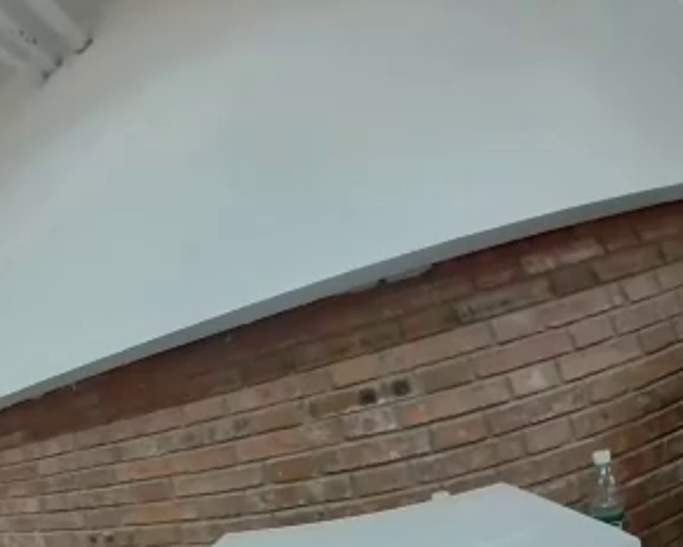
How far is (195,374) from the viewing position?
0.77 m

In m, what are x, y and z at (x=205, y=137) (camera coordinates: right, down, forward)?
(-0.315, -0.362, 0.886)

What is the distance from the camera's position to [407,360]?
30.70 inches

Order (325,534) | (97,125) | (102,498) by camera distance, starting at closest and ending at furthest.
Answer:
(325,534), (102,498), (97,125)

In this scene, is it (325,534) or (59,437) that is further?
(59,437)

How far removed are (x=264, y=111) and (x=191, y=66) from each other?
348 millimetres

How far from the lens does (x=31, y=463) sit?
2.173 feet

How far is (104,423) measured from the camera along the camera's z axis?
2.360 feet

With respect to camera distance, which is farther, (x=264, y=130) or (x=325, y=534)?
(x=264, y=130)

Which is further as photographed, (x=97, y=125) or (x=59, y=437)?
(x=97, y=125)

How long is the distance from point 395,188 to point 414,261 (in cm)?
14.8

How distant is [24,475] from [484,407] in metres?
1.28

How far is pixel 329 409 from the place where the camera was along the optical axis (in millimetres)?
738

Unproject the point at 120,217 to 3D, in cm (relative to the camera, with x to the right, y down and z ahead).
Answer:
(-53.9, -17.9, 81.7)

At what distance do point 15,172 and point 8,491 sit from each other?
1177 mm

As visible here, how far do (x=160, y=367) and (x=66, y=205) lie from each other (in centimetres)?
58.0

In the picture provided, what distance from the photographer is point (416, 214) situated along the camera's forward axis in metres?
0.76

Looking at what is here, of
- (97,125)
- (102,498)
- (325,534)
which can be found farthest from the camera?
(97,125)

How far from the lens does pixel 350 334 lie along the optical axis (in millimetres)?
803

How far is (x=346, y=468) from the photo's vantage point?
0.69 m

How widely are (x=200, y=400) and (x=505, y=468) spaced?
2.246ft

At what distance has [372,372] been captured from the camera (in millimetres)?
770

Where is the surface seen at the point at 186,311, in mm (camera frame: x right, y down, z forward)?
(-316, 68, 700)
